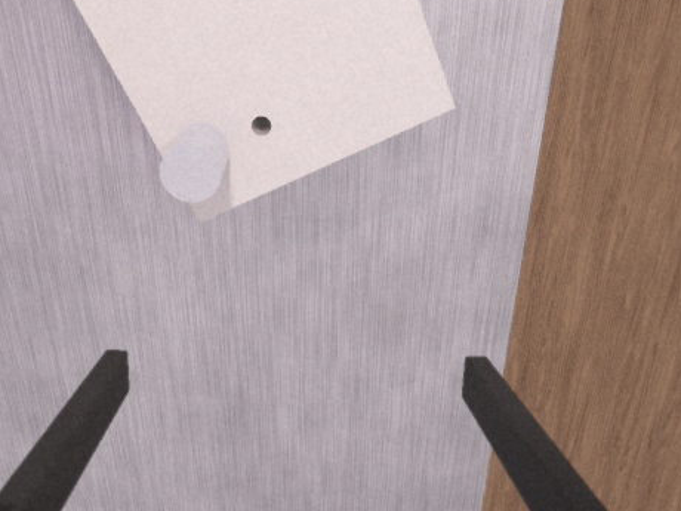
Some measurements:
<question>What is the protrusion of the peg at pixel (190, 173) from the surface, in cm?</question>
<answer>about 3.1 centimetres</answer>
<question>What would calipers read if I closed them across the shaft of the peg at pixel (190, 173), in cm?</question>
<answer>about 2.1 centimetres</answer>
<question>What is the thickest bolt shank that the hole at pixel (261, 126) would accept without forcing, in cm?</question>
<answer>about 0.8 centimetres</answer>
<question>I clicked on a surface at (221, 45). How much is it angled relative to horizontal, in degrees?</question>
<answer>about 0°</answer>
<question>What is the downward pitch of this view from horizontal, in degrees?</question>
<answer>about 64°</answer>
